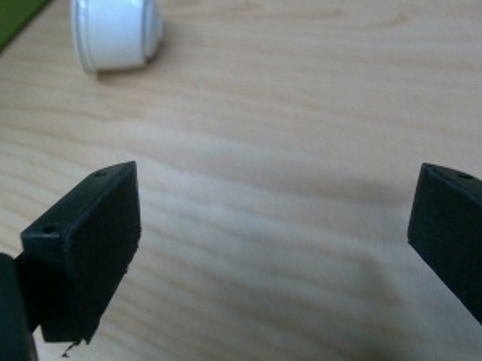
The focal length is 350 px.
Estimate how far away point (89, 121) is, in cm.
16.8
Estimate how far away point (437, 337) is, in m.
0.10
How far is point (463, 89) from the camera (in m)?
0.15
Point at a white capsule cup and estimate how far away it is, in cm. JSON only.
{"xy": [118, 26], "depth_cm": 16.1}
